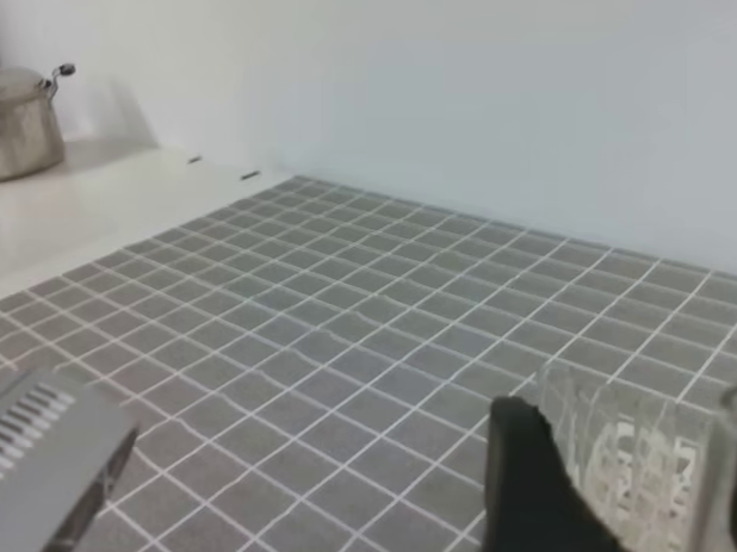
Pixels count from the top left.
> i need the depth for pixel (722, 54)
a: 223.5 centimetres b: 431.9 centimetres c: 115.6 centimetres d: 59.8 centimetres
d
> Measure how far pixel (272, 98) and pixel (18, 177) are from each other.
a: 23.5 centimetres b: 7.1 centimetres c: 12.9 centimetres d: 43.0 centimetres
d
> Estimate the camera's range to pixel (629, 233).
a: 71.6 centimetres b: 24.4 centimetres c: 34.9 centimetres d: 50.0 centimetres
a
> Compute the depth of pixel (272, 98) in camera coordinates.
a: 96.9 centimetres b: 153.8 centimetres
a
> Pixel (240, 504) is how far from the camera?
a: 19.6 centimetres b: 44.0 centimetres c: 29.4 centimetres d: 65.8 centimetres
b
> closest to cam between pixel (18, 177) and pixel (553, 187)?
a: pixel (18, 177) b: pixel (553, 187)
b
